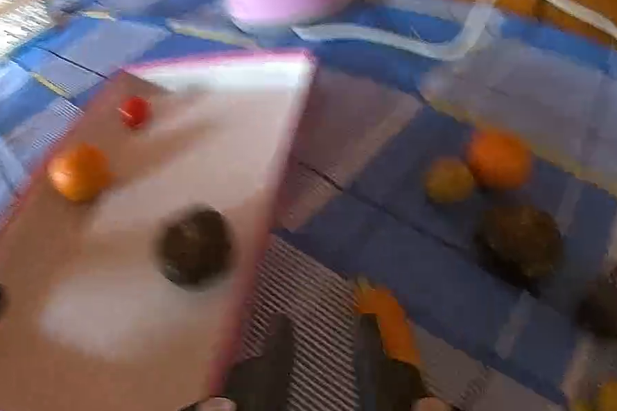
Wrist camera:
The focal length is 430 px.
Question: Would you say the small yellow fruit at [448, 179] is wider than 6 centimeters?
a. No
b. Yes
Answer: a

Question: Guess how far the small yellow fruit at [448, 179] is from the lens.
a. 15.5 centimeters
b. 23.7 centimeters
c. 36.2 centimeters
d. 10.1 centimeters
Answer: b

